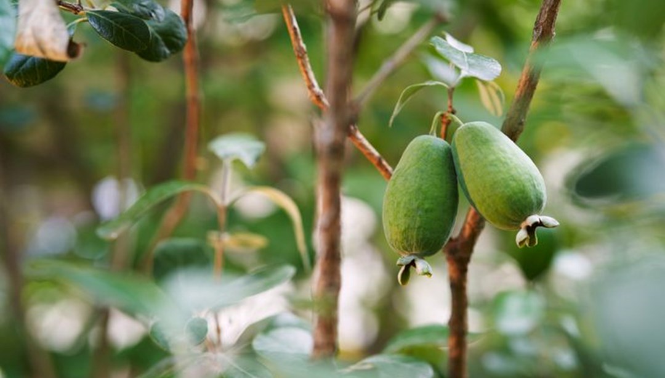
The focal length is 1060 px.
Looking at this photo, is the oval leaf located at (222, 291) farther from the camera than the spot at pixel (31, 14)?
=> Yes
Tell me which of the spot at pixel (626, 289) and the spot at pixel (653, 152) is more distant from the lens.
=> The spot at pixel (653, 152)
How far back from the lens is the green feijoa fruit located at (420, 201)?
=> Around 37.7cm
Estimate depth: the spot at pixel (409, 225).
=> Around 37.6cm
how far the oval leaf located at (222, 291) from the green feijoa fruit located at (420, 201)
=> Around 11.1cm
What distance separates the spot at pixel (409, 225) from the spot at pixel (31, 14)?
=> Around 14.7cm
